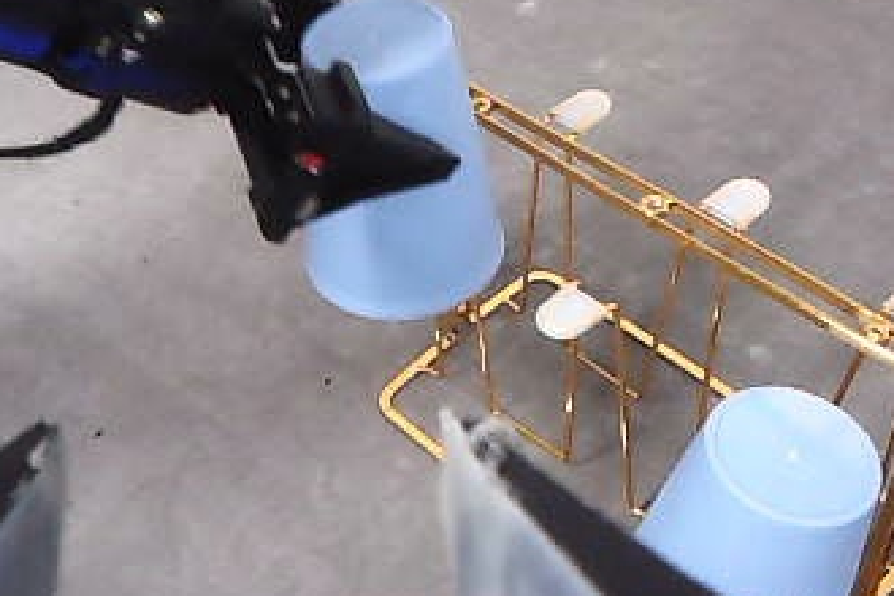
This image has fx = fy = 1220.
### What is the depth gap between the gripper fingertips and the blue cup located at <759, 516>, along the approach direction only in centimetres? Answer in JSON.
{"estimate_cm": 22}

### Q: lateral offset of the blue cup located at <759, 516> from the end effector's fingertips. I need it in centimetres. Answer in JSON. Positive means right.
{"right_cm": 16}

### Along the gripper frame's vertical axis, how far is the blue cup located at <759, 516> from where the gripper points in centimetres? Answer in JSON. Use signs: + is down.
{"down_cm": 16}

